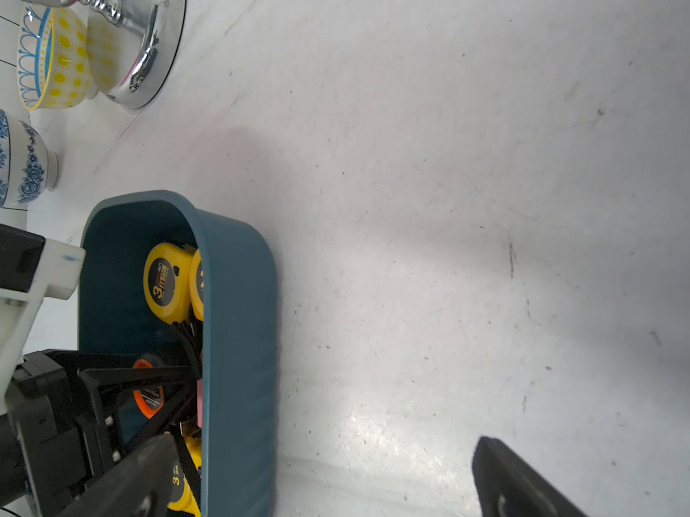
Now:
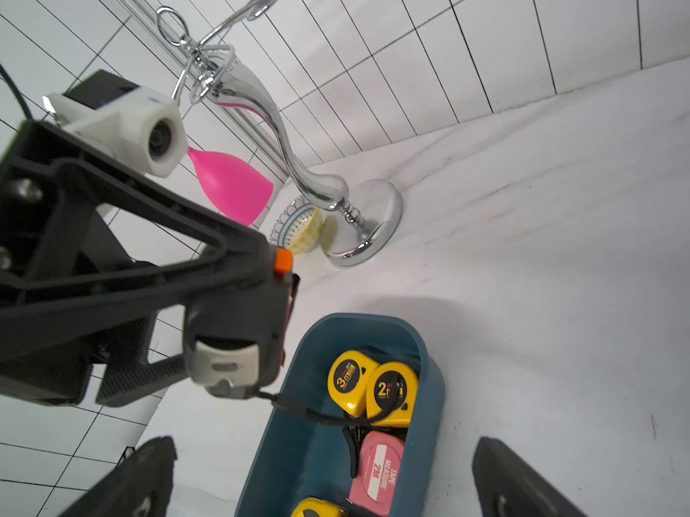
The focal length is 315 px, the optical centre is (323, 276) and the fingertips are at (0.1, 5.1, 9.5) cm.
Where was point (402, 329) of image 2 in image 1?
[174, 207]
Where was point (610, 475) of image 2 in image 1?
[459, 334]
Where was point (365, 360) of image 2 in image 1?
[176, 254]
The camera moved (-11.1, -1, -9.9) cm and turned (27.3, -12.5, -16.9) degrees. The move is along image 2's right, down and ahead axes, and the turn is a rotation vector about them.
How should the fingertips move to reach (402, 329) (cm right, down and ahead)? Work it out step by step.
Same point in image 1: (174, 207)
Lens distortion: small
Without the rotation = (174, 207) rotated by (-27.3, 12.5, 16.9) degrees = (255, 330)
Disparity in x = 255 − 402 = -147 px
Pixels from centre = 255 − 323 = -68 px
Depth = (focal length × move right − pixels from centre × move ahead) / disparity = (315 × (-11.1) − (-68) × (-9.9)) / (-147) = (-3496.5 − 673.2) / (-147) = -4169.7 / (-147) = 28.4 cm
Right of the camera ≈ 7.1 cm
Down from the camera ≈ 4.5 cm
Offset = (right, down, depth) − fingertips = (7.1, 4.5, 28.4) − (0.1, 5.1, 9.5) = (7.0, -0.6, 18.9) cm
Between the fingers? no
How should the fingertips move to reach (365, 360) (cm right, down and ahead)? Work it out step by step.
Same point in image 1: (176, 254)
Lens distortion: small
Without the rotation = (176, 254) rotated by (-27.3, 12.5, 16.9) degrees = (238, 373)
Disparity in x = 238 − 365 = -127 px
Pixels from centre = 238 − 323 = -85 px
Depth = (focal length × move right − pixels from centre × move ahead) / disparity = (315 × (-11.1) − (-85) × (-9.9)) / (-127) = (-3496.5 − 841.5) / (-127) = -4338 / (-127) = 34.2 cm
Right of the camera ≈ 4.5 cm
Down from the camera ≈ 8.5 cm
Offset = (right, down, depth) − fingertips = (4.5, 8.5, 34.2) − (0.1, 5.1, 9.5) = (4.4, 3.4, 24.7) cm
Between the fingers? no
